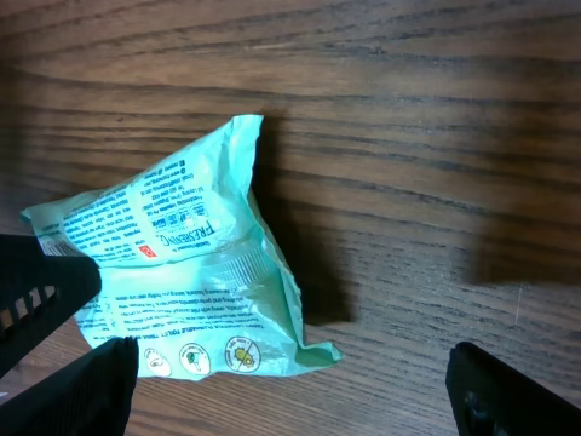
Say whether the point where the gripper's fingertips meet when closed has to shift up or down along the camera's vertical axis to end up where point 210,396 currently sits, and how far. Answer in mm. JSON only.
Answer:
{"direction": "down", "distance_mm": 47}

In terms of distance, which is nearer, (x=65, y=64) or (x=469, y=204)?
(x=469, y=204)

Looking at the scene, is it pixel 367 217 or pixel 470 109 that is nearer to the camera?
pixel 470 109

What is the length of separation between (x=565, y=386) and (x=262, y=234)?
0.10m

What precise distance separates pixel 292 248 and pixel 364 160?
0.128ft

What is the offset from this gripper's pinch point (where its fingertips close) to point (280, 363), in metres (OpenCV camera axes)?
(-0.004, 0.010, 0.026)

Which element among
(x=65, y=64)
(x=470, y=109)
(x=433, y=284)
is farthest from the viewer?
(x=65, y=64)

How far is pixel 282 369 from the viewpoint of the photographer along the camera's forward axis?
12.1 centimetres

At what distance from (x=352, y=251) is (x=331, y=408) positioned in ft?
0.23

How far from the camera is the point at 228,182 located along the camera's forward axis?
0.350ft

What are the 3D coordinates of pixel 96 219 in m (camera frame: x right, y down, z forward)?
(-0.065, 0.001, 0.131)

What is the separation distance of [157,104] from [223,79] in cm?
2.7

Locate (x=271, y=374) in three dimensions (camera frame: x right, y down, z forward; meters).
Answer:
(-0.006, 0.049, 0.124)

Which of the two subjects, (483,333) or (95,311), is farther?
(95,311)

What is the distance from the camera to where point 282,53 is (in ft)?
0.35

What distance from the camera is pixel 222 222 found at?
0.363 feet

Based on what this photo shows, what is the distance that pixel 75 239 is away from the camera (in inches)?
5.65

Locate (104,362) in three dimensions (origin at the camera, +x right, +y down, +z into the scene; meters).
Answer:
(-0.039, 0.030, 0.082)

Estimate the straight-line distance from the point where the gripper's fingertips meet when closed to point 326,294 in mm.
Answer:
39

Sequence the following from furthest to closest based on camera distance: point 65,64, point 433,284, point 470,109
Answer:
point 65,64 → point 433,284 → point 470,109

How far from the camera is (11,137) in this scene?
16.7 cm

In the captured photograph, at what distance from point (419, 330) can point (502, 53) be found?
0.08m

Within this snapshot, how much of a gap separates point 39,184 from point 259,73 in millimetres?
120

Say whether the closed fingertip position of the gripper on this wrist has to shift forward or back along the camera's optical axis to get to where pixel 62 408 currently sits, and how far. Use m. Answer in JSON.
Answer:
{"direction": "back", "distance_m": 0.028}

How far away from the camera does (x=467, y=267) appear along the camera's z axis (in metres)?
0.11

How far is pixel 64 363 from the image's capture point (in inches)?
8.82

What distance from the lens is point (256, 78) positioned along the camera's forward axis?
112 millimetres
